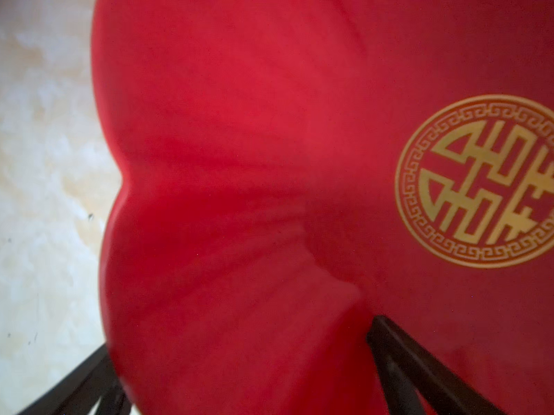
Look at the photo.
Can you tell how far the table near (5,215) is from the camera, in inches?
roughly 5.2 inches

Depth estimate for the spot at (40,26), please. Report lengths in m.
roughly 0.117 metres

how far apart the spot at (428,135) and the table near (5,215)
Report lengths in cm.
roughly 23.6 centimetres

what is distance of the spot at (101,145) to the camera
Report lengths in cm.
roughly 11.8 centimetres

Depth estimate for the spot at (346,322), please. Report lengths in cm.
roughly 10.1 centimetres

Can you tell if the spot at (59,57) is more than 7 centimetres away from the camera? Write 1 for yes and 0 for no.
1

